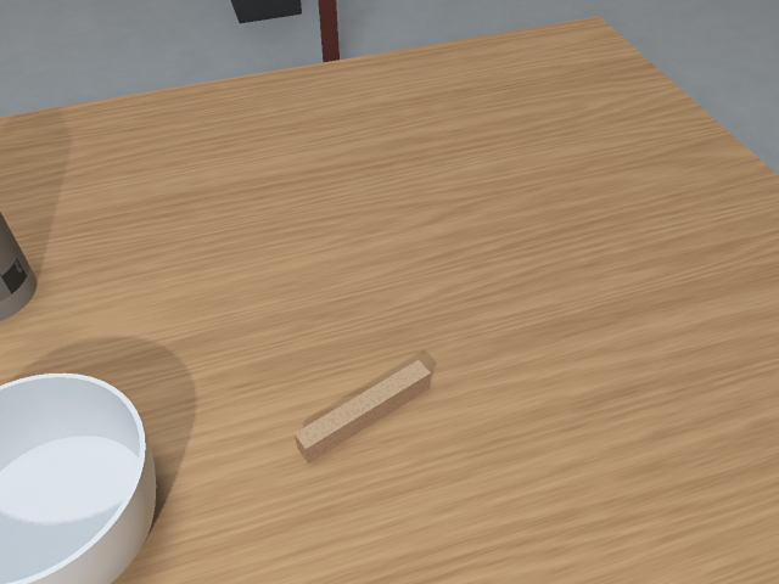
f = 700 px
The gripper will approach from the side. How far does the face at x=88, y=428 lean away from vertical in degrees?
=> 15
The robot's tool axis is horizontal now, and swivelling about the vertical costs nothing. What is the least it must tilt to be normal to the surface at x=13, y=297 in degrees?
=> 1
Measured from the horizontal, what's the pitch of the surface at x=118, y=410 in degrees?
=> 85
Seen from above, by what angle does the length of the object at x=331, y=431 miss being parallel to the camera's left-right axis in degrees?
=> 36
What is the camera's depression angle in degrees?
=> 48
